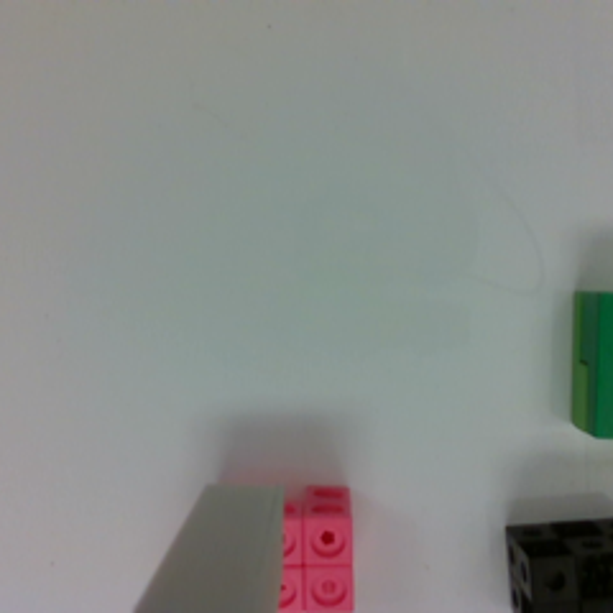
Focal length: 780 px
width of the pink block located at (325, 512), in cm?
=> 1.8 centimeters.
Tell me the distance between the camera and the pink block located at (325, 512). Answer in cm.
=> 31.5 centimeters.
